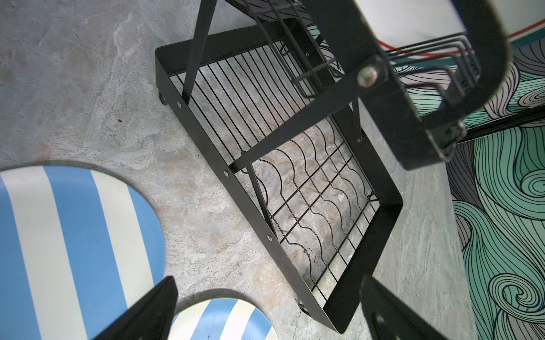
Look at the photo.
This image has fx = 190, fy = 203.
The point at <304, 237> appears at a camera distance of 33 cm.
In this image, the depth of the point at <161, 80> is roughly 23 cm.
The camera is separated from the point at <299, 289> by 26 cm.
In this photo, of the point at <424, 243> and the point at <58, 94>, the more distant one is the point at <424, 243>.
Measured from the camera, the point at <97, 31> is 25 cm away.
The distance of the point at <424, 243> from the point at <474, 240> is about 29 cm.
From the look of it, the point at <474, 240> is 64 cm from the camera.
